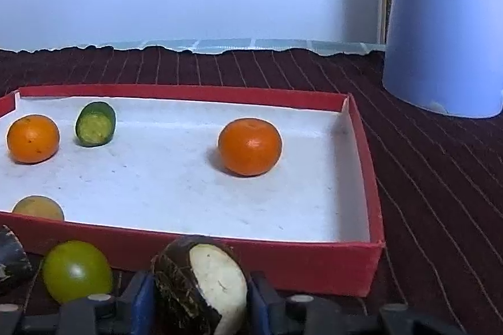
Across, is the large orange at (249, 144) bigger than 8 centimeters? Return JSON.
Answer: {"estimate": false}
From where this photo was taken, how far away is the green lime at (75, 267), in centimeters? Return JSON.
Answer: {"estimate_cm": 17.9}
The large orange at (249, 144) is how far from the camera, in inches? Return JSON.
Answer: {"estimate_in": 10.5}
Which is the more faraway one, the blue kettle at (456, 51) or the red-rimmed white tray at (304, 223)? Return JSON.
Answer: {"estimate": "blue kettle"}
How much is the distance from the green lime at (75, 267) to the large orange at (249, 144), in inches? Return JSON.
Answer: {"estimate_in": 5.4}
